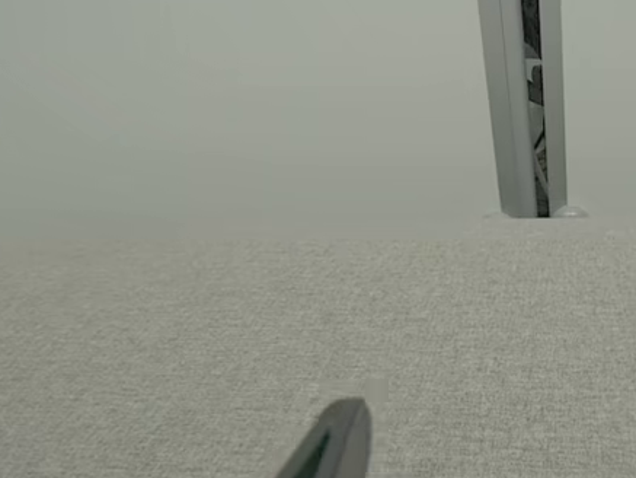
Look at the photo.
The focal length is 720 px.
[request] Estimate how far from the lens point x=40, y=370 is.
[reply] 33.1 centimetres
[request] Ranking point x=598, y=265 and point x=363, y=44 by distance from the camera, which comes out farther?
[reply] Point x=363, y=44
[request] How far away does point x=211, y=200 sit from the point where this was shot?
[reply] 78.8 centimetres
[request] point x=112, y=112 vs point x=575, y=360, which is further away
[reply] Point x=112, y=112
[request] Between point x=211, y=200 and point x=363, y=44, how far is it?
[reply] 22.8 centimetres
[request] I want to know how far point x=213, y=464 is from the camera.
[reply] 24.8 centimetres
